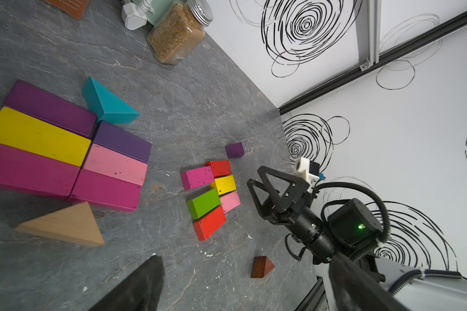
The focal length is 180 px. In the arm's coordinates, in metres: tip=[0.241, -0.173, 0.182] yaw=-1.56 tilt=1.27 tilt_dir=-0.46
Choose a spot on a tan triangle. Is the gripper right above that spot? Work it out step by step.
Tan triangle: at (69, 225)
Where the gripper would land: (102, 270)
Gap right in the picture ≈ -0.046 m
Gap up in the picture ≈ 0.028 m
Picture right, in the arm's axes = (cos(yaw), sin(yaw)) = (cos(-1.56), sin(-1.56)) = (0.011, -1.000)
Picture up, in the arm's axes = (-sin(yaw), cos(yaw)) = (1.000, 0.011)
Move = gap right × picture right + gap up × picture up = -0.046 × (0.011, -1.000) + 0.028 × (1.000, 0.011) = (0.027, 0.046) m
New position = tip + move = (0.241, -0.173) + (0.027, 0.046) = (0.268, -0.127) m
Length of the move = √(0.027² + 0.046²) = 0.053 m
Lined up (within 0.02 m)? 0.053 ≥ 0.02, so no
